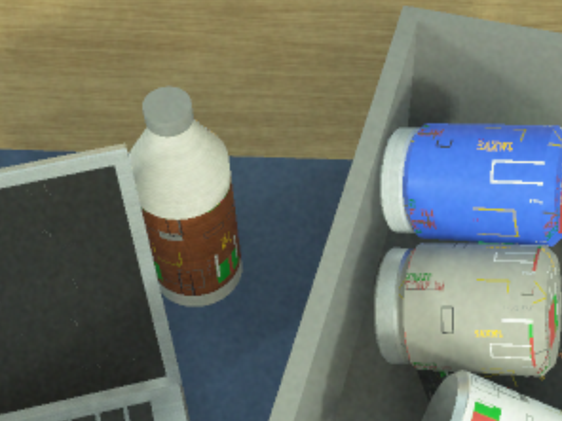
[INFO] depth of the bottle located at (187,201) (centimeters): 67.8
[INFO] depth reading for the jar located at (479,183) (centimeters): 62.0
[INFO] pixel (160,69) minus pixel (124,347) depth (centimeters): 43.4
[INFO] greater camera distance (pixel (249,188), pixel (190,255)): pixel (249,188)
[INFO] pixel (416,4) camera distance (centimeters): 103.6
[INFO] pixel (443,249) depth (centimeters): 63.3
[INFO] pixel (555,302) depth (centimeters): 62.8
